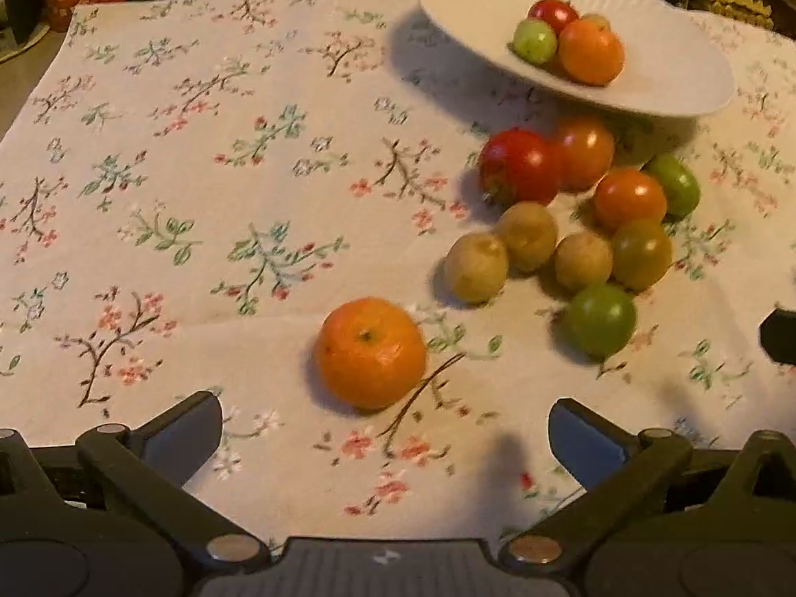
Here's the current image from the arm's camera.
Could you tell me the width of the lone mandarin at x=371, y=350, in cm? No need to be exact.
roughly 4 cm
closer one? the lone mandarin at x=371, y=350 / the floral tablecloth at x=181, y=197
the lone mandarin
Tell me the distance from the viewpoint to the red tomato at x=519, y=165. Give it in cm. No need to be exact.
roughly 20 cm
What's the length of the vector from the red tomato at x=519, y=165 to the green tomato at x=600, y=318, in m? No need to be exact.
roughly 0.07 m
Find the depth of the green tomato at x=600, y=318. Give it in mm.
roughly 174 mm
